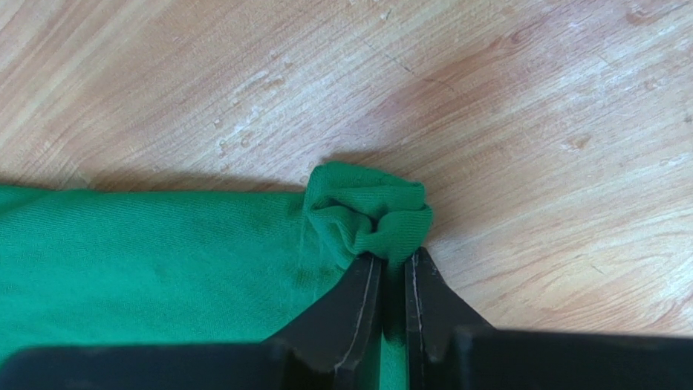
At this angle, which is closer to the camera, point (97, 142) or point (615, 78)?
point (615, 78)

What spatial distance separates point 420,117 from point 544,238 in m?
0.055

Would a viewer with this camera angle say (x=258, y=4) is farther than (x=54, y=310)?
No

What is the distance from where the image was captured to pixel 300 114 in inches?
5.67

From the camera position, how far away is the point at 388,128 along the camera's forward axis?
0.140 m

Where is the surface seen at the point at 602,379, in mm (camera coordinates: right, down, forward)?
(17, 12, 30)

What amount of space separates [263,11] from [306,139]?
0.123 feet

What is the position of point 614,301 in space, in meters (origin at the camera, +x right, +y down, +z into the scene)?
(0.089, 0.035, 0.150)

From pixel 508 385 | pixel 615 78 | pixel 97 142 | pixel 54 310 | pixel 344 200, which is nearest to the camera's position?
pixel 508 385

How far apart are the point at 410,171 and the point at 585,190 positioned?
0.170ft

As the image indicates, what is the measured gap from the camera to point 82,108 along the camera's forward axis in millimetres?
160

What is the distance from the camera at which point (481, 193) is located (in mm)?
143

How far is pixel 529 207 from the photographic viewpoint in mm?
141

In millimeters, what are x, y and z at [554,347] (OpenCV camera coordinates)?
(15, 11, 32)

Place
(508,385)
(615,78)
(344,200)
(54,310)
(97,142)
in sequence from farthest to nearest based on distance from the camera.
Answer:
(54,310) → (97,142) → (344,200) → (615,78) → (508,385)

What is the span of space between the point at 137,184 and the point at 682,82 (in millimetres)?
169

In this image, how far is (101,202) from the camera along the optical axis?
0.172 m

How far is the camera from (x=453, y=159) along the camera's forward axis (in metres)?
0.139

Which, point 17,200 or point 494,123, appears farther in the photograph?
point 17,200

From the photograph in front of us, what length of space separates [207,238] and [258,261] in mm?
19

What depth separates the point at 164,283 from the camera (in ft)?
0.596

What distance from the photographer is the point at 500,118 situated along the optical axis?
0.130 metres

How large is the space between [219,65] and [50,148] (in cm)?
7.3
